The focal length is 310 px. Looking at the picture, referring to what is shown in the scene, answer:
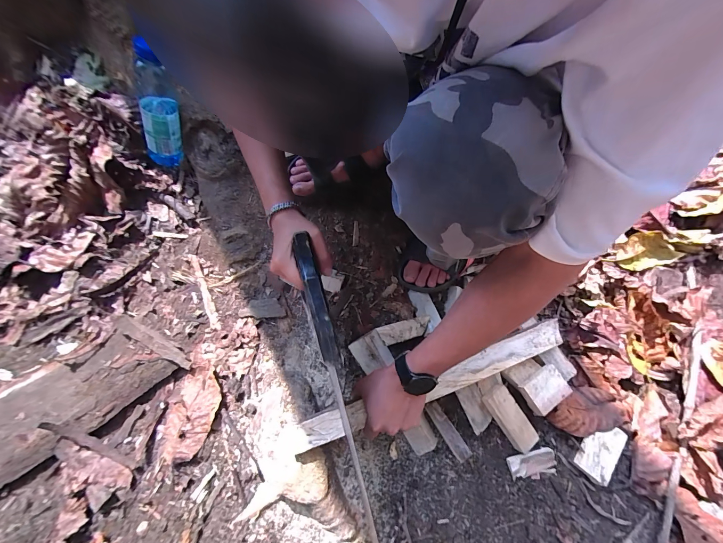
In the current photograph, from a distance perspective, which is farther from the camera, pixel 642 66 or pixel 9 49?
pixel 9 49

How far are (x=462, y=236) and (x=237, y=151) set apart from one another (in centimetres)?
54.2

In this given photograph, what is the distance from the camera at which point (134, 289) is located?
0.574 meters

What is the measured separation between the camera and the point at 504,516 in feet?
1.606

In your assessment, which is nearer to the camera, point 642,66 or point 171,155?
point 642,66

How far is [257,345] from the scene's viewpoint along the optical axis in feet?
1.803

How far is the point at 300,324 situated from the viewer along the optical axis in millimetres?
573

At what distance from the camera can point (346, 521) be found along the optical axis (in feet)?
1.497

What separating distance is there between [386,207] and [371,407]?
1.315ft

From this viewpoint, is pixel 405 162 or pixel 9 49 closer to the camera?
pixel 405 162

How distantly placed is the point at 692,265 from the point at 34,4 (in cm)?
141.5

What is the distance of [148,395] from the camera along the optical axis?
0.533 m

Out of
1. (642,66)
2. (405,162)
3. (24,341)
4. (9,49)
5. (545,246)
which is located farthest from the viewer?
(9,49)

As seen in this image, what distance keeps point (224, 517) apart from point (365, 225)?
55.1 centimetres

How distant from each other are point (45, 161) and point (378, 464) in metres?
0.825

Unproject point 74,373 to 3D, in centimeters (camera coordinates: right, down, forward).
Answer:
(-49.8, 17.6, 52.8)

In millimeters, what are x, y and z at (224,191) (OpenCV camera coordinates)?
(-269, -156, 598)

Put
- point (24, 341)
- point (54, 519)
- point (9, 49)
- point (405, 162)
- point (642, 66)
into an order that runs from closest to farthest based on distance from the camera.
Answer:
point (642, 66), point (405, 162), point (54, 519), point (24, 341), point (9, 49)

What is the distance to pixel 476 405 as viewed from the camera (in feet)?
1.700

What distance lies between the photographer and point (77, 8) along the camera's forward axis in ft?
2.021

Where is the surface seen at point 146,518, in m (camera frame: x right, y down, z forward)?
(-0.334, 0.383, 0.474)

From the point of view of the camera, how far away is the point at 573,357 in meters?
0.582

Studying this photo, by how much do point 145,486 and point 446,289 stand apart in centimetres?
60.9
